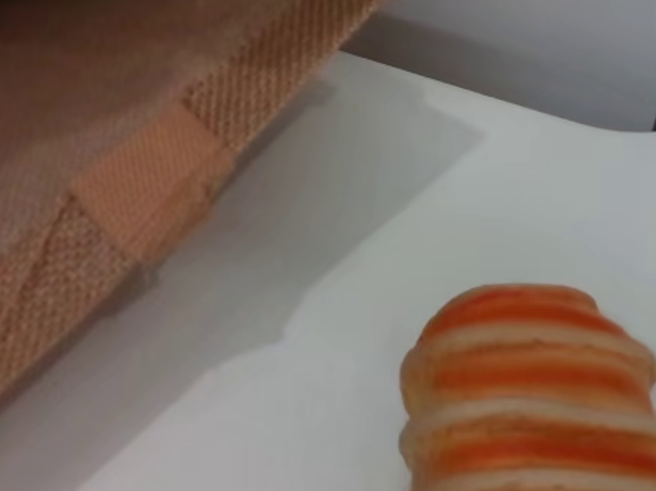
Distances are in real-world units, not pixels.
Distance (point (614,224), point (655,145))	4.1 centimeters
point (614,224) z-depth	27.9 centimeters
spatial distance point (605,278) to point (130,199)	13.8 centimeters
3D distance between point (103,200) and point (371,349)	8.5 centimeters
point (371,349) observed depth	25.6 centimeters
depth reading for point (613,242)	27.4 centimeters
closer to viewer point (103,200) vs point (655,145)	point (103,200)
